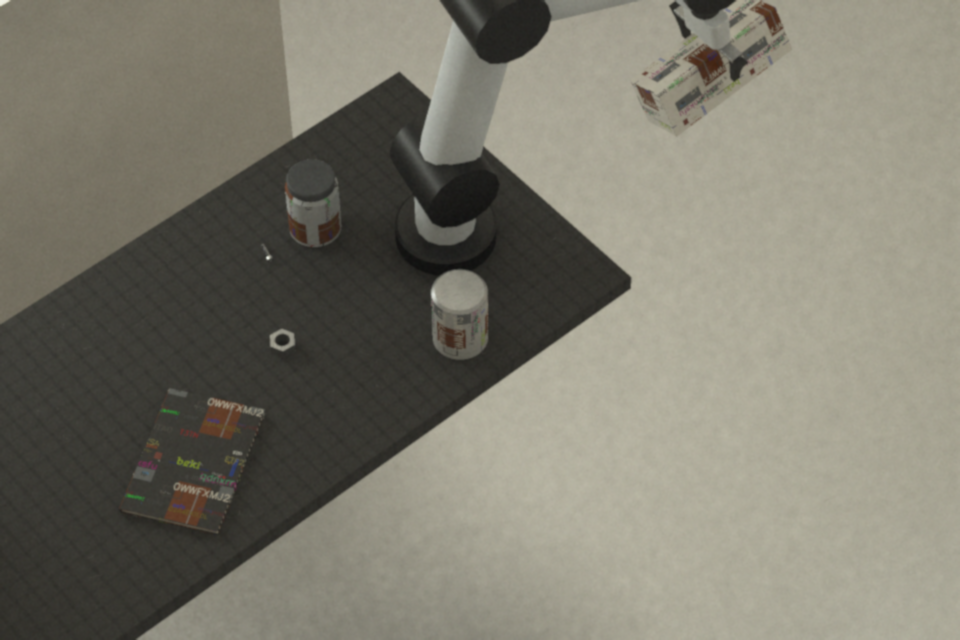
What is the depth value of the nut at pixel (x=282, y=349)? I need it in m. 3.37
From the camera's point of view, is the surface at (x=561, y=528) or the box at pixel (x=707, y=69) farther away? surface at (x=561, y=528)
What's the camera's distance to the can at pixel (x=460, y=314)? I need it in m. 3.29
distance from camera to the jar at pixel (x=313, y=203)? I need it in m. 3.42
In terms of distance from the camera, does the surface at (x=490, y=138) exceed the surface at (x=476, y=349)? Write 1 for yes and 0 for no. 1
